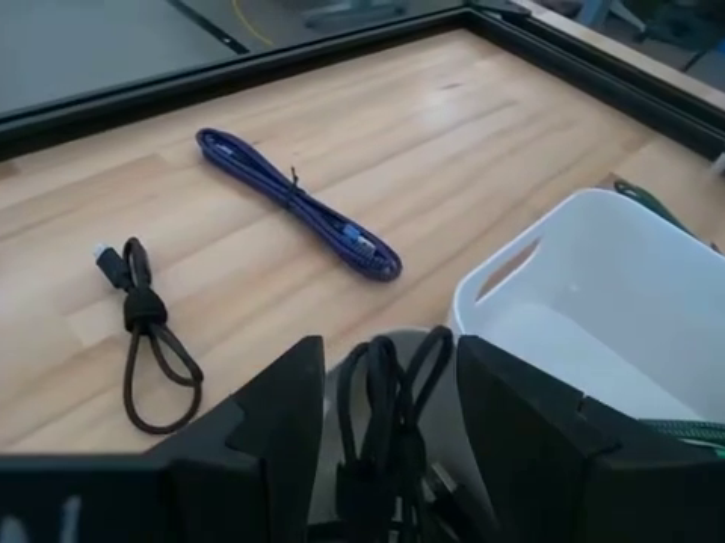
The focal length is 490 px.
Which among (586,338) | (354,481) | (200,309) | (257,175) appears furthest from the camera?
(257,175)

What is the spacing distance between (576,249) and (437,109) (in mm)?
221

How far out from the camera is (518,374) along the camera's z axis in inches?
3.34

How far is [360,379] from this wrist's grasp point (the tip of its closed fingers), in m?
0.05

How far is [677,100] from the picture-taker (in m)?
0.50

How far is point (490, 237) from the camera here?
330 mm

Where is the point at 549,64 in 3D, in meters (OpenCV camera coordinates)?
(0.200, -0.223, 0.529)

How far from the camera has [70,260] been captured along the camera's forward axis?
25.5 centimetres

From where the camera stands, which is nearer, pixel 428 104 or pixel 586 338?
pixel 586 338

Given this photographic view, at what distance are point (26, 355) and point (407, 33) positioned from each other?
0.46 meters

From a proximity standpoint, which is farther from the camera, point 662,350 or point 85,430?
point 662,350

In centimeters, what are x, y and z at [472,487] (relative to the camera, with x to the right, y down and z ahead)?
(4.1, 8.1, 18.2)

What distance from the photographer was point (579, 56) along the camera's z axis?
54.7 cm

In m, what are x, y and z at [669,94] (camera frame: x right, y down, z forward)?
(0.314, -0.181, 0.505)

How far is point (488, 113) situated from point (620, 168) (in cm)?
12.2

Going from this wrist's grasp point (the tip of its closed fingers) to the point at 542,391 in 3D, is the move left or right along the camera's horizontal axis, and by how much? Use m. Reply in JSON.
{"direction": "right", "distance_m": 0.021}

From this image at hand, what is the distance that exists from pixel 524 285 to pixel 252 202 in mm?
172

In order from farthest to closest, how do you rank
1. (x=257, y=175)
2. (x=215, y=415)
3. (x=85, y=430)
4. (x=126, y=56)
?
(x=126, y=56) > (x=257, y=175) > (x=85, y=430) > (x=215, y=415)

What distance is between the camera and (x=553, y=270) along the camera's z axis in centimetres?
27.2

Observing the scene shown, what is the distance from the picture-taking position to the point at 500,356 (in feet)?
0.31

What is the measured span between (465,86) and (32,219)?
38.1 centimetres

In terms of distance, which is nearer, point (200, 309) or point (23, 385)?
point (23, 385)

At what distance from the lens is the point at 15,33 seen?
77.51 inches

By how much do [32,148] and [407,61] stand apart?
0.34m

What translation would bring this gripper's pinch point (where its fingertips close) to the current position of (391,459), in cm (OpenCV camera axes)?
(0.2, 3.8, 4.0)

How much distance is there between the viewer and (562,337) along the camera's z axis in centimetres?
27.8

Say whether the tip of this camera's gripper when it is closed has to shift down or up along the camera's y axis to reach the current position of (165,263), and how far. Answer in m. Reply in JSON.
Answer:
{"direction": "up", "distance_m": 0.025}
